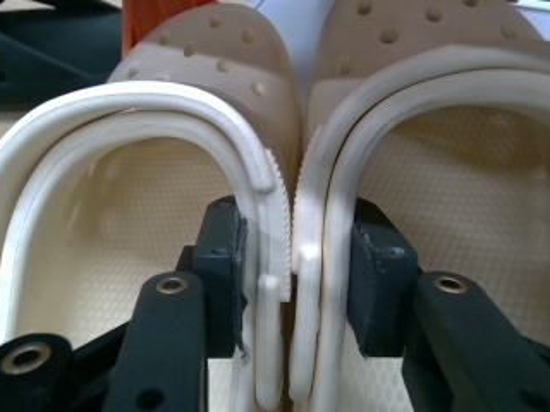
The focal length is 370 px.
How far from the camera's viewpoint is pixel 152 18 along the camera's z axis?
205mm

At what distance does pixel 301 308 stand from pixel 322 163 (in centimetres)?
3.6

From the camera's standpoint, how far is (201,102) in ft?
0.29

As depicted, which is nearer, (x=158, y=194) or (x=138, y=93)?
(x=138, y=93)

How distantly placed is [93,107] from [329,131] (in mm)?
57

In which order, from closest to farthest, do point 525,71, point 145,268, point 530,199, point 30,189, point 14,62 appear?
point 525,71 < point 30,189 < point 530,199 < point 145,268 < point 14,62

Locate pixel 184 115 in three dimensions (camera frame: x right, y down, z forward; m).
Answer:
(-0.022, -0.022, 0.092)

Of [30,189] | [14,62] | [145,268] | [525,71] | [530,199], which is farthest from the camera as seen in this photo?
[14,62]

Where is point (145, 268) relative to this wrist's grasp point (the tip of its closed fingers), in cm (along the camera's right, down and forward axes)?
(-6.4, 2.2, 5.7)

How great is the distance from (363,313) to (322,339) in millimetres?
20

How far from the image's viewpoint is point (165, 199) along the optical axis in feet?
0.58

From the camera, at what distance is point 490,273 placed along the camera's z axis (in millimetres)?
141

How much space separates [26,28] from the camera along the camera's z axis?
0.31 meters

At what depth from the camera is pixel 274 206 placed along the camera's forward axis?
0.09m

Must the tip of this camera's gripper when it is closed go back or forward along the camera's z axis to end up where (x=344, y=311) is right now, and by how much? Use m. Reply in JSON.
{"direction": "back", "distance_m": 0.019}

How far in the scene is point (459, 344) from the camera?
57mm

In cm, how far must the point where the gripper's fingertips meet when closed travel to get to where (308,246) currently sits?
2.1

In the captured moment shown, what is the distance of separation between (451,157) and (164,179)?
0.13m

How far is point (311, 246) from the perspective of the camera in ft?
0.30

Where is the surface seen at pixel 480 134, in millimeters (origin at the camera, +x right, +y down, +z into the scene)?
(83, -29, 155)

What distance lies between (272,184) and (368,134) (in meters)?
0.03

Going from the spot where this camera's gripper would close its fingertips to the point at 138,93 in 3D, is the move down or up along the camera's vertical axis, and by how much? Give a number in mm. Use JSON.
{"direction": "up", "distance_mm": 33}

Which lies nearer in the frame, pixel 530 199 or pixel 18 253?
pixel 18 253

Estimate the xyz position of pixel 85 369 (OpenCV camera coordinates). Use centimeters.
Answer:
(-3.3, 2.8, 6.2)

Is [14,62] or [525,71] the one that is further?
[14,62]

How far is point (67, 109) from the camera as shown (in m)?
0.09

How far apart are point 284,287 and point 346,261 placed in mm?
17
